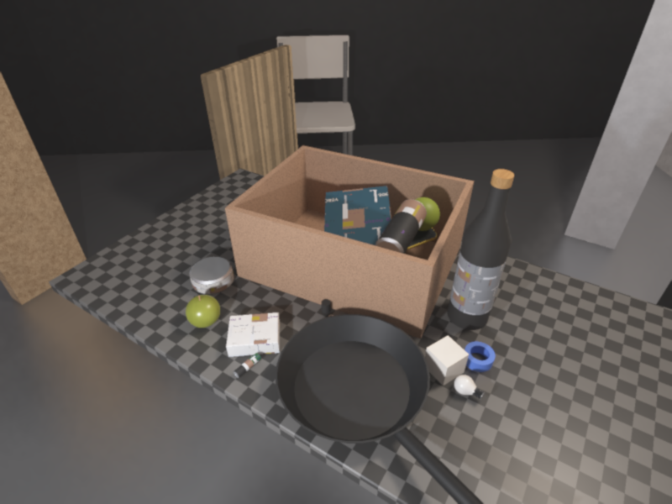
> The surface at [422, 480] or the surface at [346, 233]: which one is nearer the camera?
The surface at [422, 480]
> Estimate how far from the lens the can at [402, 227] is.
About 78.4 cm
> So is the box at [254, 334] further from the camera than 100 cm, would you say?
No
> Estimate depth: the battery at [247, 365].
About 73.9 cm
